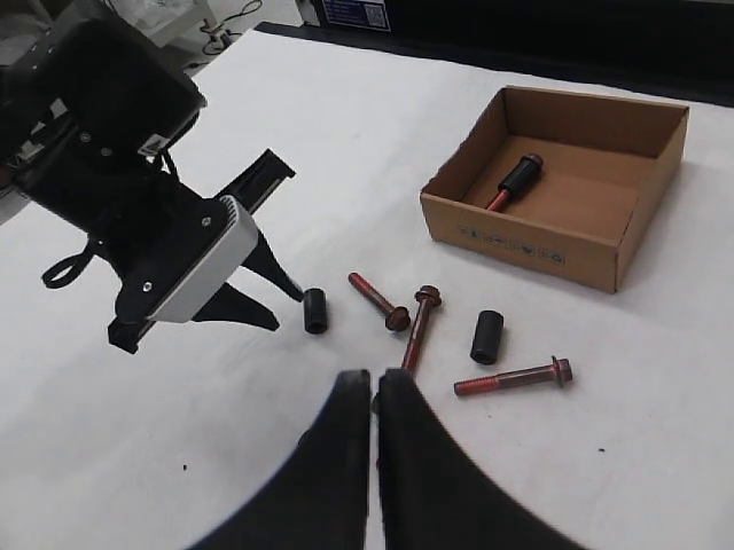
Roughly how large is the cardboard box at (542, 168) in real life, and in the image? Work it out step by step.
Real size: about 15.7 cm
Edges: (461, 145), (658, 202)
Apparent size = sqrt((658 - 461)^2 + (202 - 145)^2) = 205 px
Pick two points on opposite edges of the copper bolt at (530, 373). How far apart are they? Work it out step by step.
Real size: about 6.5 cm
Edges: (466, 380), (570, 370)
Apparent size = sqrt((570 - 466)^2 + (380 - 370)^2) = 104 px
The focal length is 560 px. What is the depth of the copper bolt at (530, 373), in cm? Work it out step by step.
Depth = focal length * real size / apparent size = 560 * 6.5 / 104 = 35.0 cm
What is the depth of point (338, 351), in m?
0.42
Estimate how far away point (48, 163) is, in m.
0.27
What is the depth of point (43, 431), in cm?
45.1
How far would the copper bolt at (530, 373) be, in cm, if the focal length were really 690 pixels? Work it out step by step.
Depth = focal length * real size / apparent size = 690 * 6.5 / 104 = 43.1 cm
